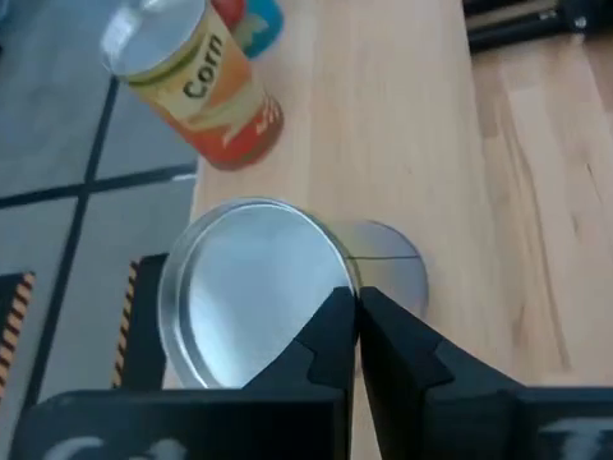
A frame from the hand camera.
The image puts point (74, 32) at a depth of 240 cm.
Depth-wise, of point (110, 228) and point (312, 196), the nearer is point (312, 196).
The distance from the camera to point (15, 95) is 239 cm.
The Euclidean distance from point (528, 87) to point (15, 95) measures 281 cm.
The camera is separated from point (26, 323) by 167 cm.
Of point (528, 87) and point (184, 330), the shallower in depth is point (184, 330).
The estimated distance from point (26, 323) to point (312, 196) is 186 cm.
